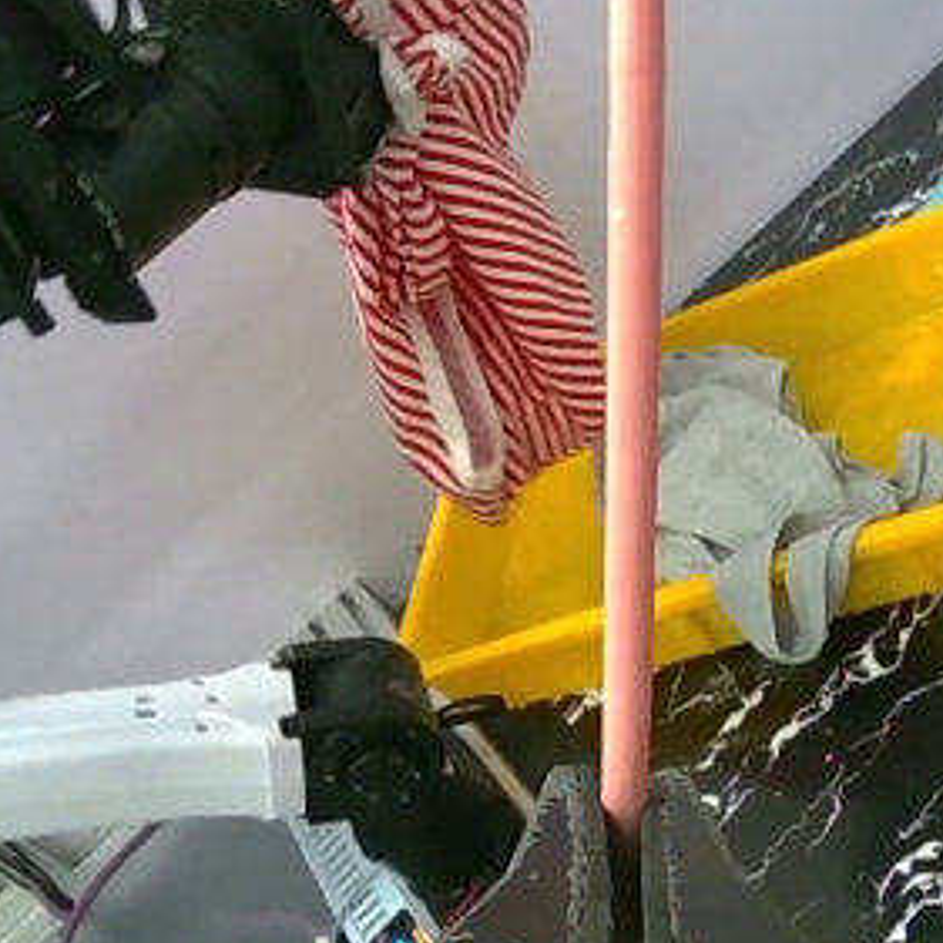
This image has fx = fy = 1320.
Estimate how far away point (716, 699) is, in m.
0.695
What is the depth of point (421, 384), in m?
0.642
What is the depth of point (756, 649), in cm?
70.1
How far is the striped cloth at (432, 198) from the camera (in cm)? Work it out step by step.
True size ≈ 9.5 cm
Edges: (332, 216), (530, 182)
Size in the image = √((530 - 332)² + (216 - 182)²) = 201 px
Distance from the camera = focal length × true size / size in the image = 1320 × 9.5 / 201 = 62.4 cm
